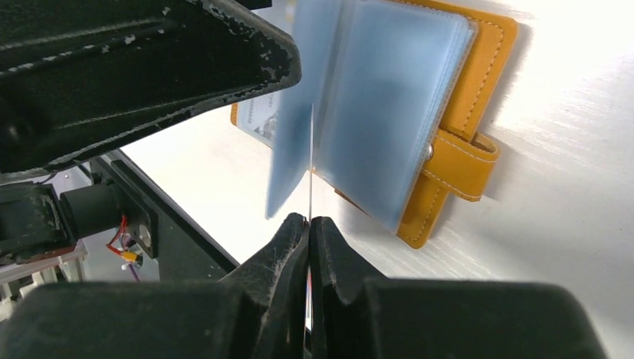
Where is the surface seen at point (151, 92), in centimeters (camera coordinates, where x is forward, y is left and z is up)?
(9.8, 4.6, 2.4)

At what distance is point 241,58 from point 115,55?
0.03 meters

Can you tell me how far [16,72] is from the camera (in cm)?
8.3

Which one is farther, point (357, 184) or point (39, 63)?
point (357, 184)

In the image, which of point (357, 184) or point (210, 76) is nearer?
point (210, 76)

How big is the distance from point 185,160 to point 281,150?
17.7cm

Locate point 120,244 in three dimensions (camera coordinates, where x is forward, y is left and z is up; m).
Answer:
(0.518, 0.288, -0.096)

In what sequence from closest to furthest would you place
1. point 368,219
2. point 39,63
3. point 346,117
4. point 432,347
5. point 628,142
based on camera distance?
point 432,347 < point 39,63 < point 628,142 < point 346,117 < point 368,219

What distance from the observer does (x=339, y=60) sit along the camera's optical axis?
0.578 ft

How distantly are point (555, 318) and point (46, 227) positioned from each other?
48.4cm

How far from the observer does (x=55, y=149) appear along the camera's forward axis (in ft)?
0.30

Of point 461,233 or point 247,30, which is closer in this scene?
point 247,30

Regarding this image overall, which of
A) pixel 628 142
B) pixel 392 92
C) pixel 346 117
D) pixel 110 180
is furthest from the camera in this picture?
pixel 110 180

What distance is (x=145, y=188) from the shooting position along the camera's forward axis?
423 millimetres

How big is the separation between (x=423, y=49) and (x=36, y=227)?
1.433 feet

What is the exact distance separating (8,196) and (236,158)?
0.29 m

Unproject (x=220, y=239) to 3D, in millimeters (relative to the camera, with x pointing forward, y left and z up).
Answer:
(323, 87, -55)

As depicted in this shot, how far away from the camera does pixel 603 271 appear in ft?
0.43

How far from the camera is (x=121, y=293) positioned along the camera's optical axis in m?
0.03

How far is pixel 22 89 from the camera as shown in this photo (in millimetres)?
85

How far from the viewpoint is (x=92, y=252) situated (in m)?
0.70

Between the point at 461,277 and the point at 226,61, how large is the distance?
0.15 meters

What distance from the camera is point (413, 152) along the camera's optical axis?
0.508ft
